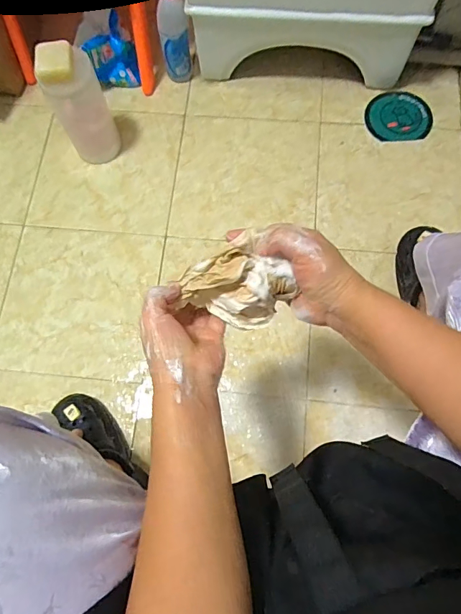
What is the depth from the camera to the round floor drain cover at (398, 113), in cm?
93.3
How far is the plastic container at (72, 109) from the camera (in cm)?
82.5
